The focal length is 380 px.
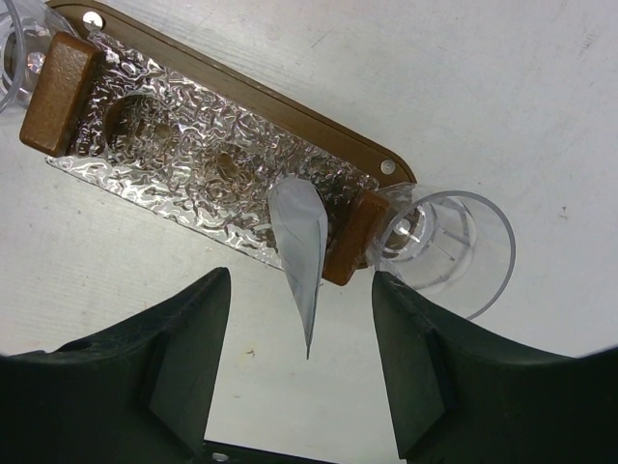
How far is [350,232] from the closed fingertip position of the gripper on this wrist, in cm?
7.4

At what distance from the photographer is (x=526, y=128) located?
1.040 ft

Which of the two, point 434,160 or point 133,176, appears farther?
point 434,160

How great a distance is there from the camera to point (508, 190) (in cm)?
33.1

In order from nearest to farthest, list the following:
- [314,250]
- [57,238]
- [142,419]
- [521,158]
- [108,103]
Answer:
[142,419] < [314,250] < [108,103] < [57,238] < [521,158]

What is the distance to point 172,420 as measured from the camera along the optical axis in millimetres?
87

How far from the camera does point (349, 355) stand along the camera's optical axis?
36.1 centimetres

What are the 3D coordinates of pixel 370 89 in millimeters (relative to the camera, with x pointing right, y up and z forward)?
(50, 110, 296)

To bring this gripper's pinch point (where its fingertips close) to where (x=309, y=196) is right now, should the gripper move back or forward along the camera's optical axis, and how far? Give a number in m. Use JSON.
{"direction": "forward", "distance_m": 0.025}

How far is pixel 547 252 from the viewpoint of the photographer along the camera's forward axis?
0.351 metres

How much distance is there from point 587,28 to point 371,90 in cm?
18.1

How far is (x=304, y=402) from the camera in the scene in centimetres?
37.0

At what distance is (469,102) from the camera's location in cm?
30.7

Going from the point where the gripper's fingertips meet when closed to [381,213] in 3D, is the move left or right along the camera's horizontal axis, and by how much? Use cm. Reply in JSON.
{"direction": "right", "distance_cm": 4.5}

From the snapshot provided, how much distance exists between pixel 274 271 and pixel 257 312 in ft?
0.139

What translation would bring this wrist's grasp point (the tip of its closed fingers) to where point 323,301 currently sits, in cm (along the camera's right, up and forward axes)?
(1.7, -4.5, 19.3)

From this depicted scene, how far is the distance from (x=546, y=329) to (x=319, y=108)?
12.17 inches

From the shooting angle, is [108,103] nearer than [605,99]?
Yes

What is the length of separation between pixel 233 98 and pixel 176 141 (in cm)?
7.7

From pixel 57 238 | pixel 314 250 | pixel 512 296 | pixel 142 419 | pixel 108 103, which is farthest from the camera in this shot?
pixel 512 296

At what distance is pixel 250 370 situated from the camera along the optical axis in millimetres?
355

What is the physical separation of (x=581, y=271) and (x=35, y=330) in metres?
0.500

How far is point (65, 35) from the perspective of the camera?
0.581 feet

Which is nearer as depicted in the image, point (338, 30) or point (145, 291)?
point (338, 30)

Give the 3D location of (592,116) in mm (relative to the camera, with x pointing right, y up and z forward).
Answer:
(243, 97, 320)

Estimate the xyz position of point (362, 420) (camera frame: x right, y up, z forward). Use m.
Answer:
(0.056, -0.192, 0.383)

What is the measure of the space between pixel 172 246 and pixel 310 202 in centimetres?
19.3
